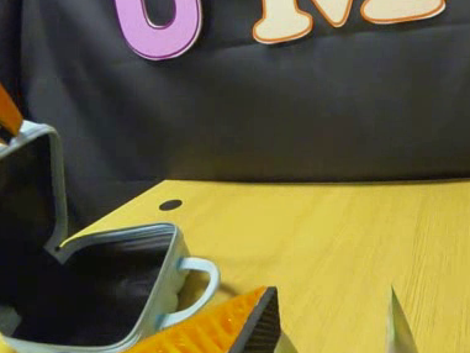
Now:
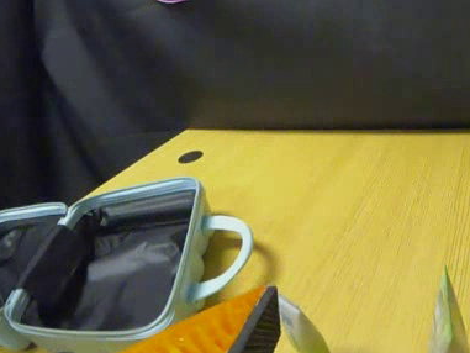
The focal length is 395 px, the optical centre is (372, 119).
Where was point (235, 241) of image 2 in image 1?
[205, 280]
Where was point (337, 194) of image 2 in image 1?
[307, 239]
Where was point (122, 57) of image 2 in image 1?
[106, 107]
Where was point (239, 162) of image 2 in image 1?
[215, 211]
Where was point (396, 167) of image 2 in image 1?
[360, 214]
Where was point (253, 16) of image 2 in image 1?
[229, 76]
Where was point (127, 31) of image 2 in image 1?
[111, 84]
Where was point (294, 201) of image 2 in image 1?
[268, 245]
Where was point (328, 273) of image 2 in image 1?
[300, 306]
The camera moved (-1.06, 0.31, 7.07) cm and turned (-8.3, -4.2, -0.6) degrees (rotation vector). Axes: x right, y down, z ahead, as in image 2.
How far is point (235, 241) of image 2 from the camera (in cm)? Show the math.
In image 1: (205, 280)
Lens distortion: too large to triangulate
Estimated depth ≈ 50.0 cm
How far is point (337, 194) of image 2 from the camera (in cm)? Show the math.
In image 1: (307, 239)
Lens distortion: too large to triangulate
Estimated depth ≈ 59.4 cm
